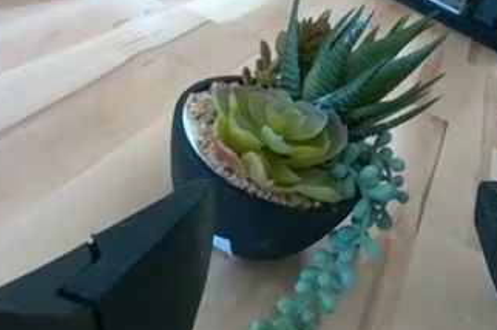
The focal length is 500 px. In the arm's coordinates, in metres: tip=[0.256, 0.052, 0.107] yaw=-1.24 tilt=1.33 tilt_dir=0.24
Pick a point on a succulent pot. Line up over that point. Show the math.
Succulent pot: at (269, 230)
Spot straight below the gripper: below the picture
Gap right in the picture ≈ 0.007 m
Gap up in the picture ≈ 0.072 m
Picture right, in the arm's axes = (cos(yaw), sin(yaw)) = (cos(-1.24), sin(-1.24)) = (0.325, -0.946)
Picture up, in the arm's axes = (-sin(yaw), cos(yaw)) = (0.946, 0.325)
Move = gap right × picture right + gap up × picture up = 0.007 × (0.325, -0.946) + 0.072 × (0.946, 0.325) = (0.070, 0.017) m
Target = tip + move = (0.256, 0.052) + (0.070, 0.017) = (0.326, 0.069) m
Distance to move = √(0.070² + 0.017²) = 0.072 m
Already lined up (within 0.02 m)? 0.072 ≥ 0.02, so no
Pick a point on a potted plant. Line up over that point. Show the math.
Potted plant: at (283, 127)
Spot straight below the gripper: below the picture
Gap right in the picture ≈ 0.000 m
Gap up in the picture ≈ 0.095 m
Picture right, in the arm's axes = (cos(yaw), sin(yaw)) = (cos(-1.24), sin(-1.24)) = (0.325, -0.946)
Picture up, in the arm's axes = (-sin(yaw), cos(yaw)) = (0.946, 0.325)
Move = gap right × picture right + gap up × picture up = 0.000 × (0.325, -0.946) + 0.095 × (0.946, 0.325) = (0.090, 0.031) m
Target = tip + move = (0.256, 0.052) + (0.090, 0.031) = (0.346, 0.083) m
Distance to move = √(0.090² + 0.031²) = 0.095 m
Already lined up (within 0.02 m)? 0.095 ≥ 0.02, so no
